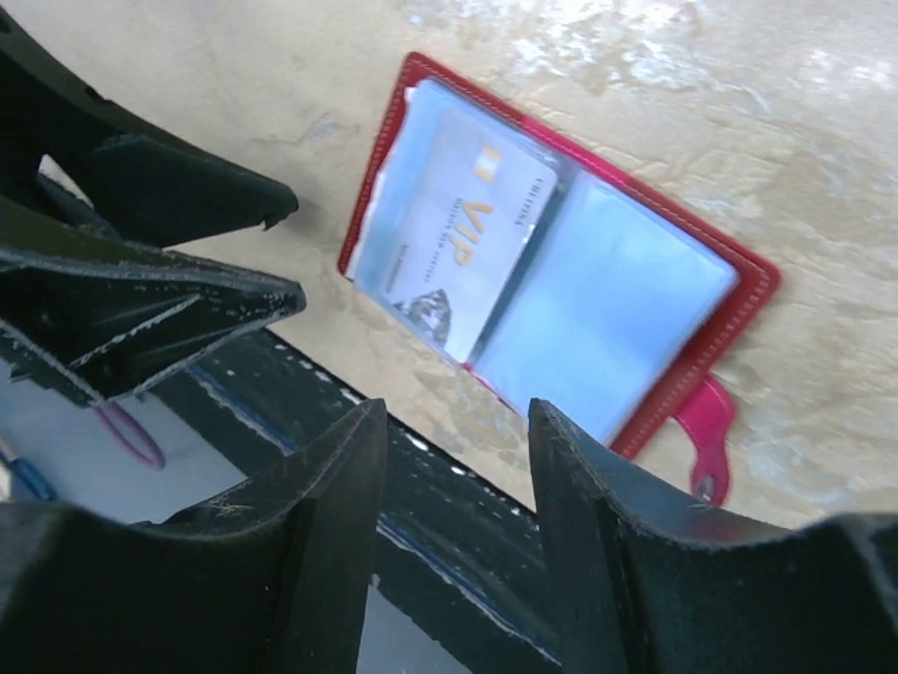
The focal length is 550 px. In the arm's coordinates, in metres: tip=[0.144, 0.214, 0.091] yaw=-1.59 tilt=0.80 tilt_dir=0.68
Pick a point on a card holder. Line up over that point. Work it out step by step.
Card holder: pixel (550, 273)
Where the gripper would land: (558, 350)
Error right in the image ≈ -0.004 m
Error up in the image ≈ 0.028 m
Image right, in the arm's axes = (cos(yaw), sin(yaw)) = (cos(-1.59), sin(-1.59)) = (-0.019, -1.000)
Image up, in the arm's axes = (-sin(yaw), cos(yaw)) = (1.000, -0.019)
Move = error right · image right + error up · image up = -0.004 · (-0.019, -1.000) + 0.028 · (1.000, -0.019) = (0.028, 0.003) m
Target = tip + move = (0.144, 0.214) + (0.028, 0.003) = (0.172, 0.217) m
Distance to move = √(0.028² + 0.003²) = 0.028 m
Lined up to begin with (within 0.02 m)? 0.028 ≥ 0.02, so no
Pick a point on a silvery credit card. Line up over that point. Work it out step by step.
Silvery credit card: pixel (481, 195)
Where the gripper would land: (558, 350)
Error right in the image ≈ -0.031 m
Error up in the image ≈ 0.053 m
Image right, in the arm's axes = (cos(yaw), sin(yaw)) = (cos(-1.59), sin(-1.59)) = (-0.019, -1.000)
Image up, in the arm's axes = (-sin(yaw), cos(yaw)) = (1.000, -0.019)
Move = error right · image right + error up · image up = -0.031 · (-0.019, -1.000) + 0.053 · (1.000, -0.019) = (0.054, 0.030) m
Target = tip + move = (0.144, 0.214) + (0.054, 0.030) = (0.198, 0.244) m
Distance to move = √(0.054² + 0.030²) = 0.062 m
Lined up to begin with (within 0.02 m)? 0.062 ≥ 0.02, so no
